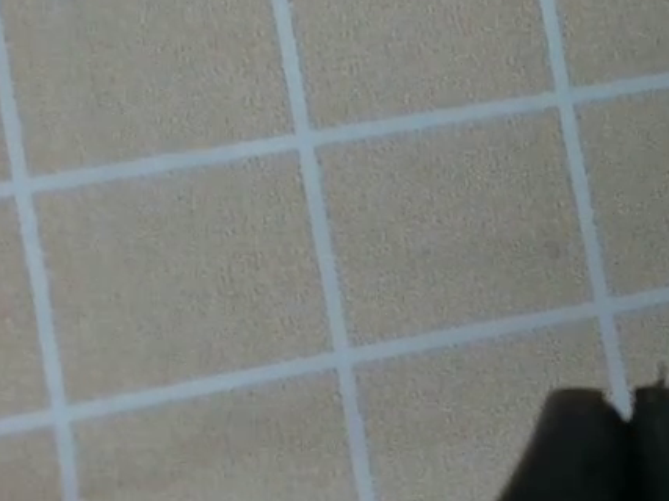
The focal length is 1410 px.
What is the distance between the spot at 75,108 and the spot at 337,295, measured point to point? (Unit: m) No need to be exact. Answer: roughly 0.05 m
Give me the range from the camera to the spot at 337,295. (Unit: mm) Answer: roughly 255 mm
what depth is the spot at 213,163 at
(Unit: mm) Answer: roughly 254 mm
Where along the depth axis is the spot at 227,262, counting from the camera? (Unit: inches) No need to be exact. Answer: roughly 10 in
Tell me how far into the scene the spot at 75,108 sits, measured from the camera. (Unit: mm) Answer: roughly 254 mm
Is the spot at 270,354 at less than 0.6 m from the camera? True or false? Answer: true
